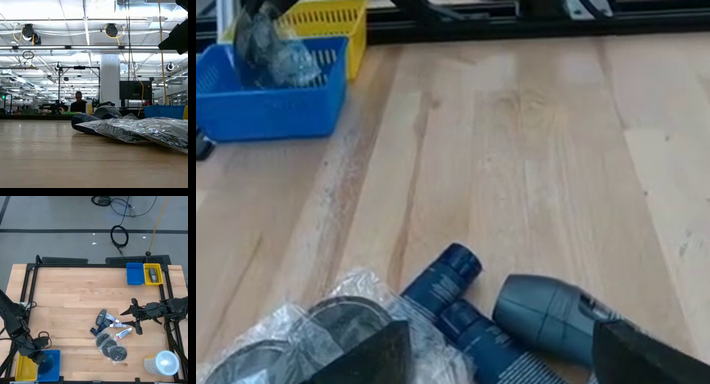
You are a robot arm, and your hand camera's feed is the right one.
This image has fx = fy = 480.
Is it a move to the right to line the TCP up with the small dark grey bottle at pixel <548, 314>? Write 1 for yes and 0 for no.
=> 1
Tell me how much farther the gripper must advance to line up with the dark blue tube at pixel <482, 356>. No need to be exact.
=> 135 millimeters
Project the fingertip-to-small dark grey bottle at pixel <548, 314> vector onto the approach axis: how long is it? No need to be exact.
=> 137 millimeters
How much higher or lower than the tool line is the dark blue tube at pixel <482, 356>, as seen by the wrist camera? No need to be exact.
=> 90 millimeters down
